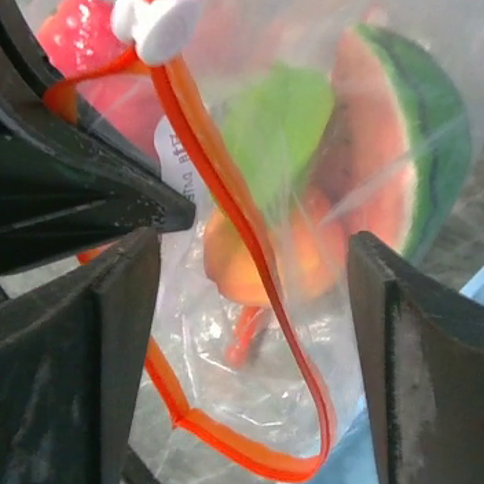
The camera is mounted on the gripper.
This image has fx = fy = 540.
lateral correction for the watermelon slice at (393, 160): right
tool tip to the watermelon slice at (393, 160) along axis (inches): 3.2
